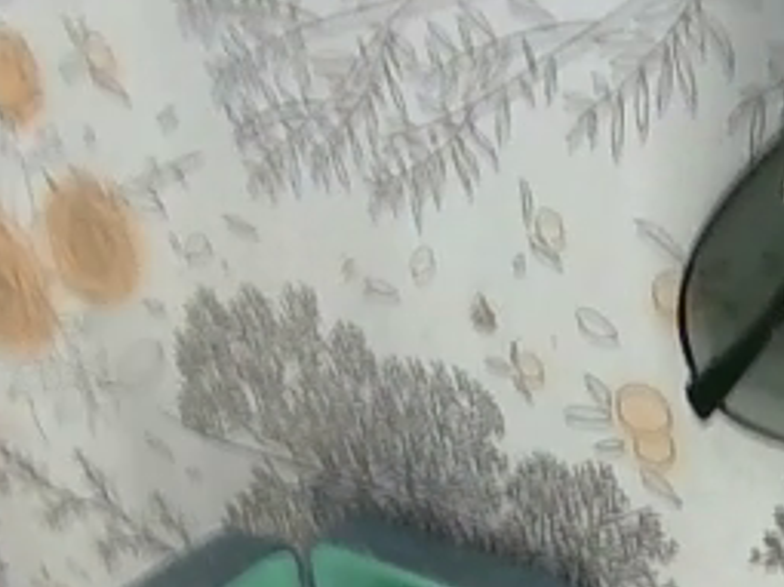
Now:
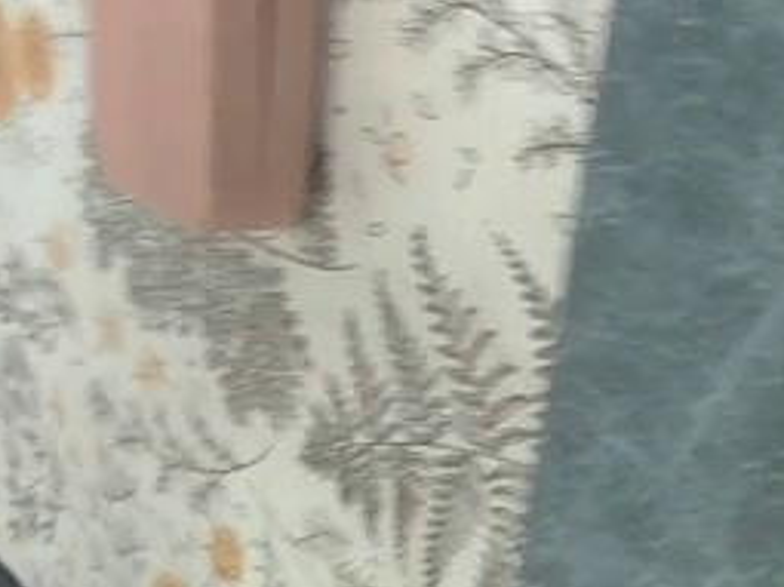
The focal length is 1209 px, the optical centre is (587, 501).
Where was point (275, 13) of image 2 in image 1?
out of view
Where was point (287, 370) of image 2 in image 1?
out of view
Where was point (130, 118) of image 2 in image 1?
out of view
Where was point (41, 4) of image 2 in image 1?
out of view
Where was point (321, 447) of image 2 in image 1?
out of view
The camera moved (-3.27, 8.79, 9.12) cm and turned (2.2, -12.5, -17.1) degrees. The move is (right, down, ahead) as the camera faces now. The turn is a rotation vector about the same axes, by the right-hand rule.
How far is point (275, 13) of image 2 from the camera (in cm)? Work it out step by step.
Match in image 1: out of view, so can't triangulate
Estimated depth ≈ 27.6 cm
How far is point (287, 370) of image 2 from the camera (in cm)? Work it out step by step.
Match in image 1: out of view, so can't triangulate
Estimated depth ≈ 33.4 cm
